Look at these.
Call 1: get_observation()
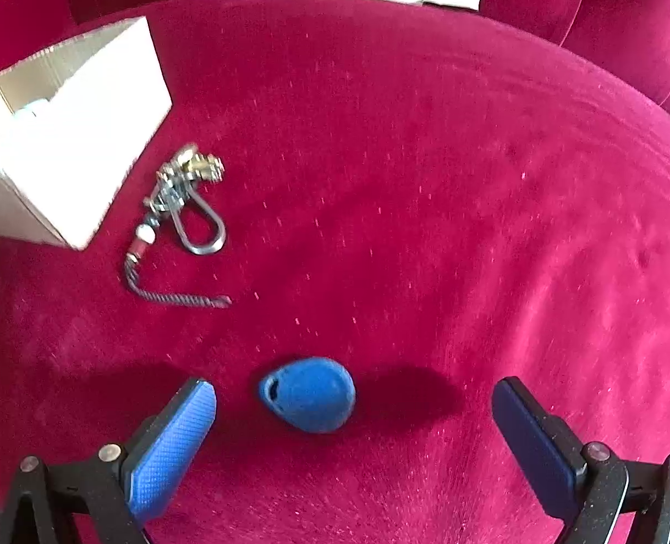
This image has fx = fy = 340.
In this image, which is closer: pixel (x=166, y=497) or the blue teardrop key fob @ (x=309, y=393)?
pixel (x=166, y=497)

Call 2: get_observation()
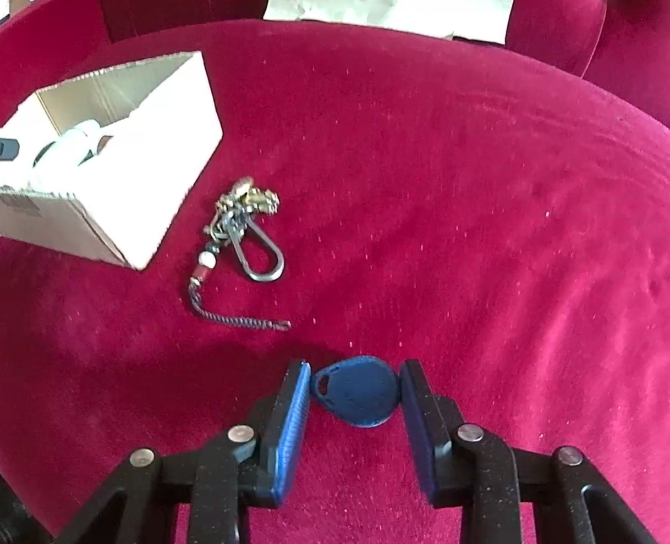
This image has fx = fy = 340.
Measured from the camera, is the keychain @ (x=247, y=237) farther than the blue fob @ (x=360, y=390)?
Yes.

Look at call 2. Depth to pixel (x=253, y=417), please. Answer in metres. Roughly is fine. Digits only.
0.08

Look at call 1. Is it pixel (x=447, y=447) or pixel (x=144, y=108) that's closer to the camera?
pixel (x=447, y=447)

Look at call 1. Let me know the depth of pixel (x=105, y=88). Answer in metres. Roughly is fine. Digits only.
0.12

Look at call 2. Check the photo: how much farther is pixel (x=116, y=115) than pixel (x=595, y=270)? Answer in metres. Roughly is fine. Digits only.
0.05

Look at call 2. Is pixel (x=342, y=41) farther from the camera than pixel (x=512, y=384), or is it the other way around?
pixel (x=342, y=41)

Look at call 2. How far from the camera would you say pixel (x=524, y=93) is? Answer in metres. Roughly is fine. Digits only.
0.25

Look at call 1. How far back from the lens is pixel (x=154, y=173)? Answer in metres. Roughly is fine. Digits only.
0.17

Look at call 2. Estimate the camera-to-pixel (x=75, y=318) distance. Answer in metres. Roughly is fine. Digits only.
0.16

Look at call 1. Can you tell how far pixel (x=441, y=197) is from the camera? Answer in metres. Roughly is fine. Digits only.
0.16

